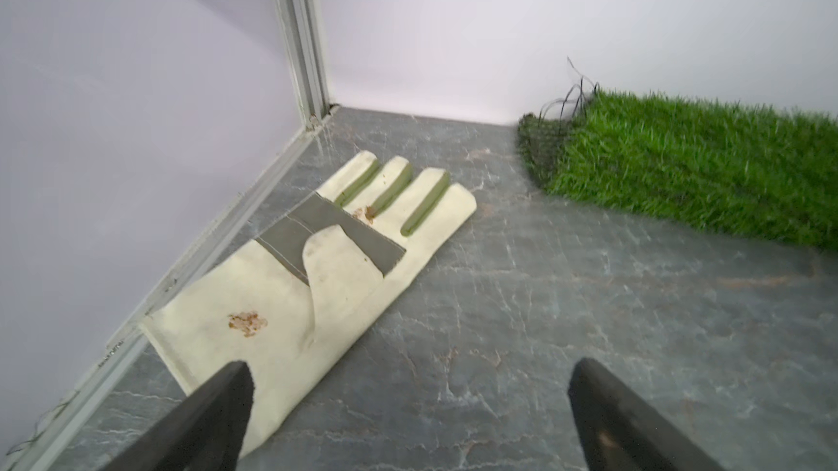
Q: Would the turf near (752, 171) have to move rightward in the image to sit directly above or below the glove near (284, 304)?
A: No.
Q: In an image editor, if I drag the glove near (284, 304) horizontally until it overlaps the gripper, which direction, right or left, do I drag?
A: Right.
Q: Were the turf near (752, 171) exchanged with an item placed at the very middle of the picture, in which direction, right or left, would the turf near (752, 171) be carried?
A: Left.
